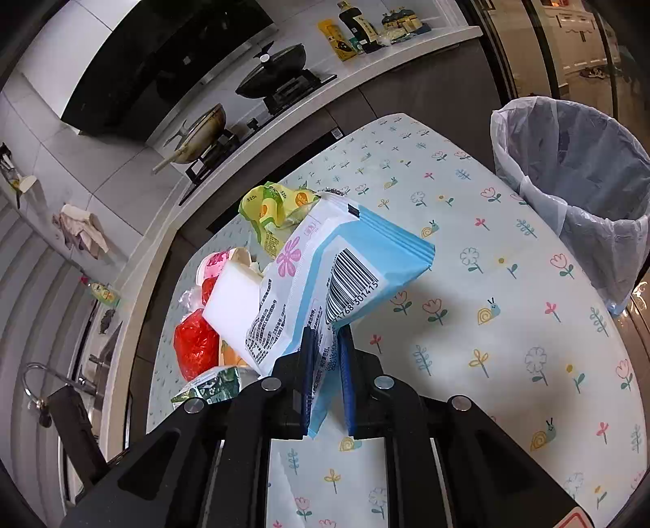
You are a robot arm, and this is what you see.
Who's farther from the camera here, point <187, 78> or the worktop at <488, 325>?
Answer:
Point <187, 78>
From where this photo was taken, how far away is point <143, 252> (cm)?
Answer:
82.9 centimetres
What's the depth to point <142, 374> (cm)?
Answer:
46.6 centimetres
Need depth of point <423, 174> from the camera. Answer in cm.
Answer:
25.9 centimetres
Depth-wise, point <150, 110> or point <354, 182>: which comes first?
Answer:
Point <354, 182>
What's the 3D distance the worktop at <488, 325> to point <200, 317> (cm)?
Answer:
29.2 centimetres
